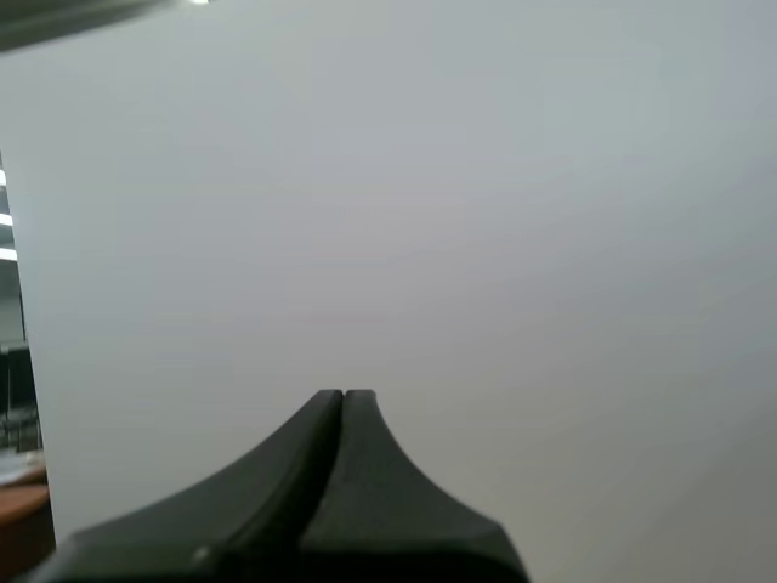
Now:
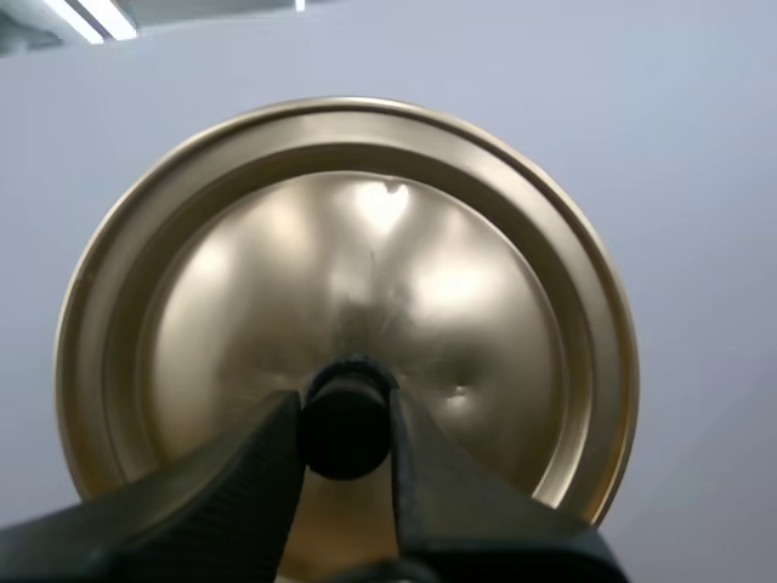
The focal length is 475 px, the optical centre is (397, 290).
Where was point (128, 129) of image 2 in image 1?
[319, 30]
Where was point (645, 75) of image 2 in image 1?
out of view
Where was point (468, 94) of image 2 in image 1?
out of view
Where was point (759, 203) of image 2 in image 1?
out of view
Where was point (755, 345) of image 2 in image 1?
out of view
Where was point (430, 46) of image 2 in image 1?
out of view
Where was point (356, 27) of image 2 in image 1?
out of view
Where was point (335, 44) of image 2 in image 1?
out of view
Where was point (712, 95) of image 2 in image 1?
out of view
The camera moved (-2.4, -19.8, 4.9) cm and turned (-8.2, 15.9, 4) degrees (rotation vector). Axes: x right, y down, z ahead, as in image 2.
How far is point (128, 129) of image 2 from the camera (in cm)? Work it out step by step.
In image 1: (319, 30)
Lens distortion: small
Without the rotation = (319, 30) rotated by (8.2, -15.9, -4) degrees = (131, -88)
Disparity in y = -88 - 129 = -217 px
Pixels from centre = -88 - 290 = -378 px
Depth = (focal length * move down - pixels from centre * move ahead) / disparity = (475 * (-19.8) - (-378) * 4.9) / (-217) = (-9405 - (-1852.2)) / (-217) = -7552.8 / (-217) = 34.8 cm
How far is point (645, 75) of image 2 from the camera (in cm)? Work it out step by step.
In image 1: out of view, so can't triangulate
Depth by eye ≈ 39.5 cm
